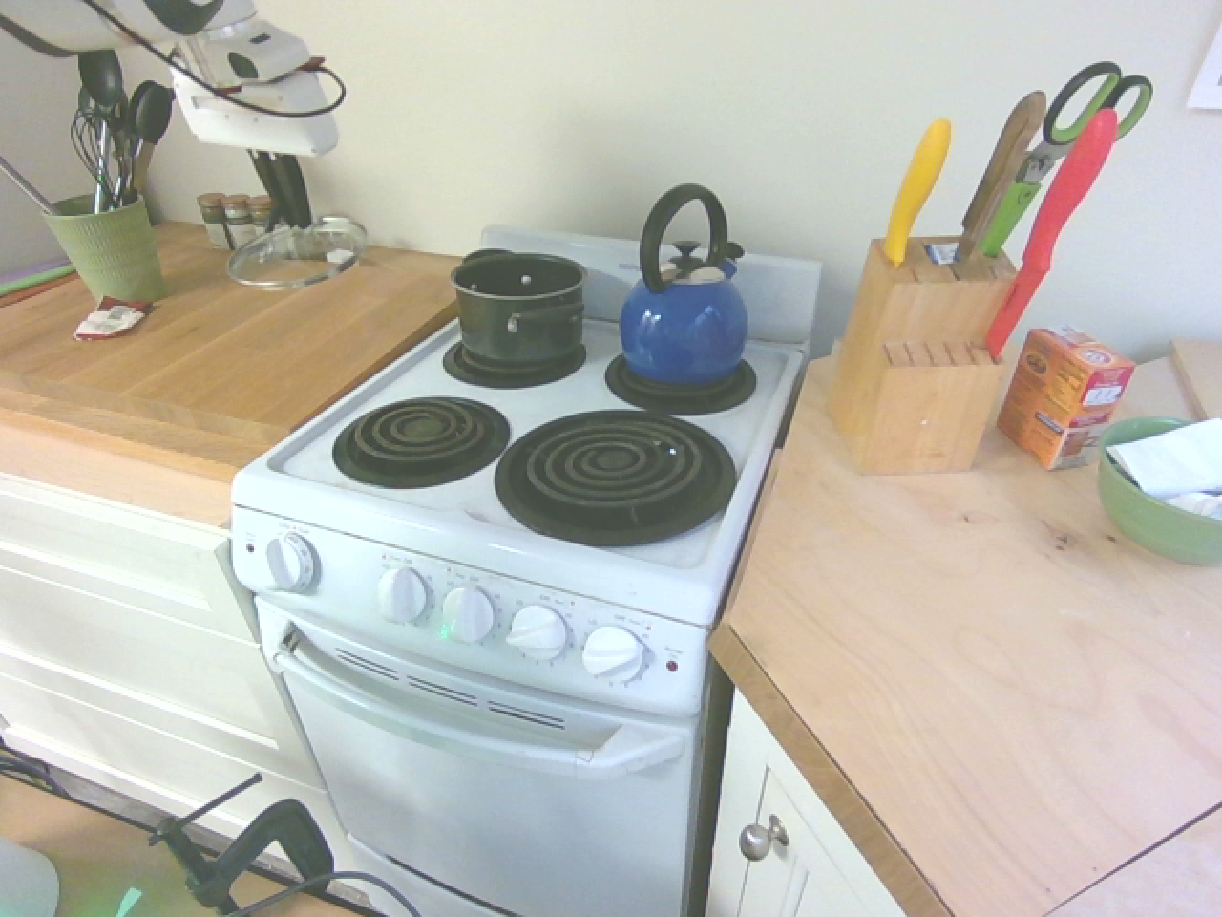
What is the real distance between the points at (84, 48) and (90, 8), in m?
0.057
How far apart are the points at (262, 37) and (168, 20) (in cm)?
11.6
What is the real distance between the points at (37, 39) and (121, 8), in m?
0.095
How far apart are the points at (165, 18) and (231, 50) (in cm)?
9.3
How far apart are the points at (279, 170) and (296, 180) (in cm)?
2.3
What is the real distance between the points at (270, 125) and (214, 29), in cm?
9.3
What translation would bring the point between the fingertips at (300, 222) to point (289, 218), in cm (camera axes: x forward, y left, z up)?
-1.1, 0.9, 0.1
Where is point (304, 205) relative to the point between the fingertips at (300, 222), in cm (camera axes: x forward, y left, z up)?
-1.6, -1.1, 1.5
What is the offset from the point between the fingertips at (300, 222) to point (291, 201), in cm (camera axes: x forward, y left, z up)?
-3.4, -0.3, 1.3
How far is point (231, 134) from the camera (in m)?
0.819
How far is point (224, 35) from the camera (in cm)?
72.0
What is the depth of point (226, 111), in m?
0.800
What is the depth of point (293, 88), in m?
0.738
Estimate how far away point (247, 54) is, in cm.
71.5
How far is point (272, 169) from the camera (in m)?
0.836
